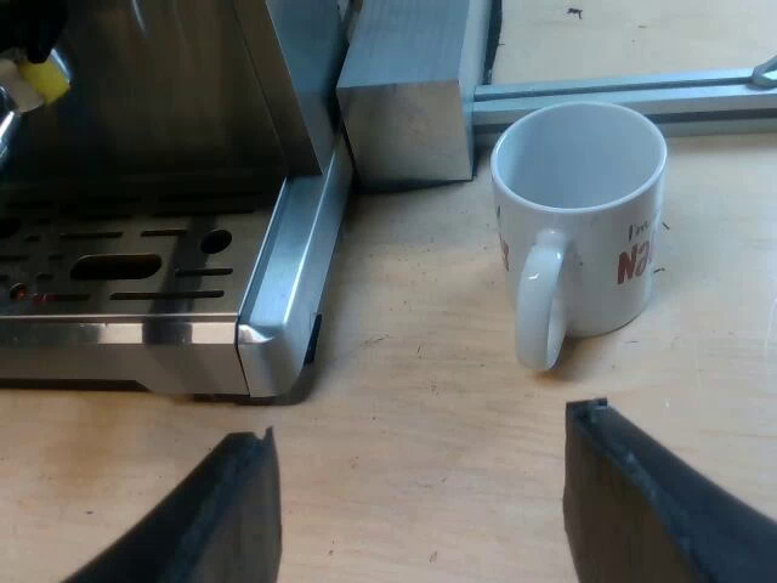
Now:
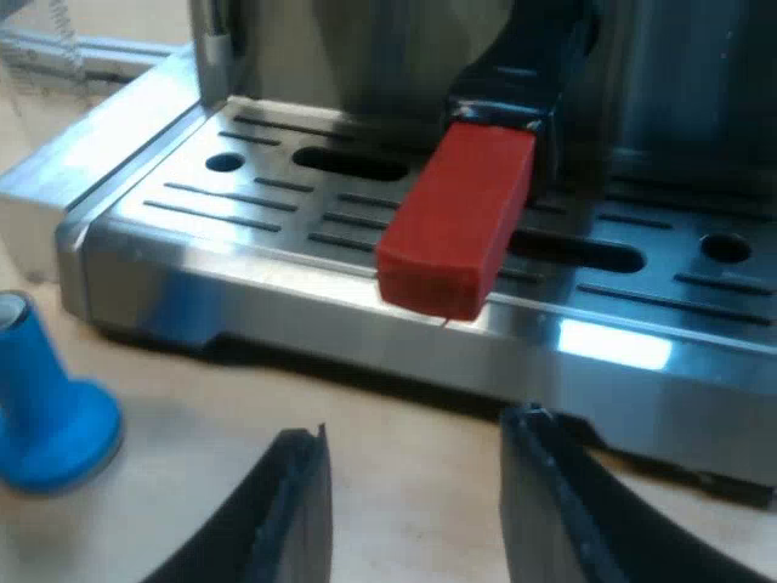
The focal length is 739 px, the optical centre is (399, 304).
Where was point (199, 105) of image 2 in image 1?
out of view
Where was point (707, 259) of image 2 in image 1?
[200, 253]
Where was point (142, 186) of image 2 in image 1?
out of view
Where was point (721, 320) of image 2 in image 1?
[192, 299]
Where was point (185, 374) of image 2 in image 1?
out of view
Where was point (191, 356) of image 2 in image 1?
out of view
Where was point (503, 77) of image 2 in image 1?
out of view
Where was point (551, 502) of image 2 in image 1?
on the gripper
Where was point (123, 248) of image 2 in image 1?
out of view
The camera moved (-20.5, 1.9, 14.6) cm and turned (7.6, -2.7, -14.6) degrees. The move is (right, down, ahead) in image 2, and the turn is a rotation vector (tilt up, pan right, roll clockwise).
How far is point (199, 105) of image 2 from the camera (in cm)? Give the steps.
In image 1: out of view, so can't triangulate
Depth ≈ 40.5 cm
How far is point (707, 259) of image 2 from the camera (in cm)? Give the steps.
In image 1: (200, 253)
Lens distortion: small
With the camera's turn undone = (200, 253) rotated by (-7.6, 2.7, 14.6) degrees = (244, 307)
Shift in x = 244 - 707 = -463 px
Pixels from centre = 244 - 399 = -155 px
Depth = (focal length * move right - pixels from centre * move ahead) / shift = (739 * (-20.5) - (-155) * 14.6) / (-463) = (-15149.5 - (-2263)) / (-463) = -12886.5 / (-463) = 27.8 cm
